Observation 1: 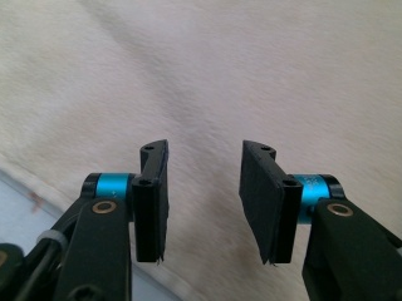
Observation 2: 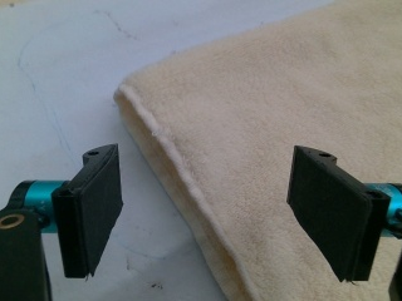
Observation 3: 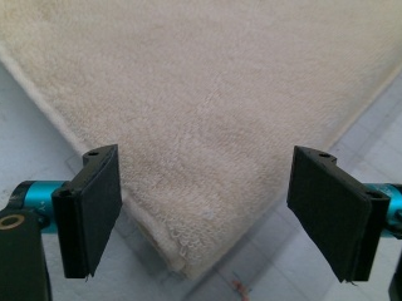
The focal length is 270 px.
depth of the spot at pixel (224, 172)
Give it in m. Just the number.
0.095
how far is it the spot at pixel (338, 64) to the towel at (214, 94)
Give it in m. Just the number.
0.072
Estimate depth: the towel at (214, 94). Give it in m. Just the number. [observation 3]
0.117
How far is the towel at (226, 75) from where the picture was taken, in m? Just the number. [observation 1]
0.170
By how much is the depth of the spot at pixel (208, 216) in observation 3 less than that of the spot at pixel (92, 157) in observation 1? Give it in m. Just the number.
0.050
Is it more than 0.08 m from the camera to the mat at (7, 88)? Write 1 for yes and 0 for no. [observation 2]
1
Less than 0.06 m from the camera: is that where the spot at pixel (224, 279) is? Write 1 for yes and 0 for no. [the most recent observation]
0
